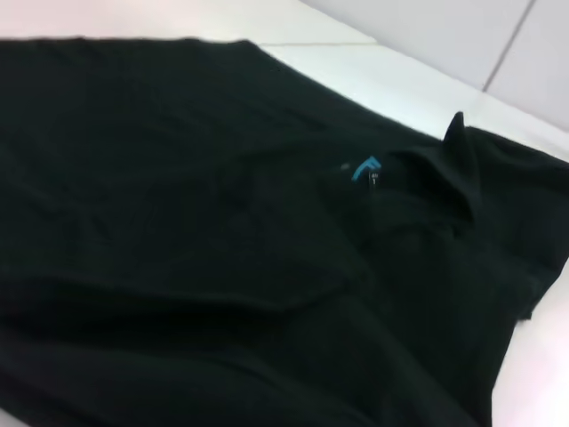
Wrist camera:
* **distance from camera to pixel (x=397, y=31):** 96.8 cm
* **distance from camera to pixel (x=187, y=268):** 27.9 cm
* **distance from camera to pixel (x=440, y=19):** 91.6 cm
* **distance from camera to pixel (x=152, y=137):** 39.2 cm
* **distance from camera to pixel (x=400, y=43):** 96.9 cm
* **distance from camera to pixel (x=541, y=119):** 85.4 cm
